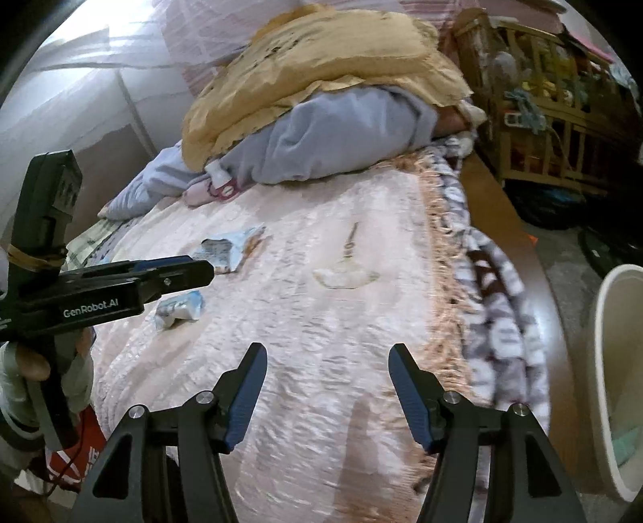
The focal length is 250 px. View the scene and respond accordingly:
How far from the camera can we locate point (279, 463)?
4.97 inches

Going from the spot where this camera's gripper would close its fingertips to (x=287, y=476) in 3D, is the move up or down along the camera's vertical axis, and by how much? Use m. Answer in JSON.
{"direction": "down", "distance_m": 0.082}

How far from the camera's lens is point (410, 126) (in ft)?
0.976

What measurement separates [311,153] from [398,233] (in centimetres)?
19.3

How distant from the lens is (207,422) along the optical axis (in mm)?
66

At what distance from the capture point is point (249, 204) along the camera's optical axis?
1.508ft

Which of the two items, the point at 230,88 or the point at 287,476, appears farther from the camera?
the point at 230,88

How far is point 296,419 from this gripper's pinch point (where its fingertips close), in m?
0.057

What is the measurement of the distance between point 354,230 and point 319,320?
12.6cm

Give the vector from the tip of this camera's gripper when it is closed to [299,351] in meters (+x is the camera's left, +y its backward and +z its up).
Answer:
(0.019, -0.057, -0.014)

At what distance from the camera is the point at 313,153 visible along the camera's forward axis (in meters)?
0.332

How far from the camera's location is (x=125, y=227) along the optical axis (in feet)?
2.980

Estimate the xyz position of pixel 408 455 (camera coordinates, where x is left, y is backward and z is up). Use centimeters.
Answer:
(-4.9, -11.1, -9.7)

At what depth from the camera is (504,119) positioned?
0.510 metres

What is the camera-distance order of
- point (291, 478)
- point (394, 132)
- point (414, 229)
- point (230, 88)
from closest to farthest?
1. point (291, 478)
2. point (414, 229)
3. point (394, 132)
4. point (230, 88)

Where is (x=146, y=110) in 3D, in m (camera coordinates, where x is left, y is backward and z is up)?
(1.526, -1.312, 1.502)

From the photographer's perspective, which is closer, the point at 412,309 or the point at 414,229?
the point at 412,309

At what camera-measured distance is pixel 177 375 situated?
0.214m

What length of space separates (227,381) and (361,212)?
26.1 cm

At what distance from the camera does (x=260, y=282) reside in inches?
11.33

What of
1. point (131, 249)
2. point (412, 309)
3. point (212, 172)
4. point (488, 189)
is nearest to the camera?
point (412, 309)

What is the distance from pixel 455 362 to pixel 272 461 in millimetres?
132

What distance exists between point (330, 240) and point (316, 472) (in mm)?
236

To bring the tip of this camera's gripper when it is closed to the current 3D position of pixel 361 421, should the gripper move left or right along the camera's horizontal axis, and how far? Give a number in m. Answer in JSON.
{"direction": "right", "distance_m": 0.022}

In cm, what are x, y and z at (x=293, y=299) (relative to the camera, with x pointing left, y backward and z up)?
(2.9, -23.8, -1.3)

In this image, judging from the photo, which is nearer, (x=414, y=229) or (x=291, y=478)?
(x=291, y=478)

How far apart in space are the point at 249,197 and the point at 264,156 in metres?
0.092
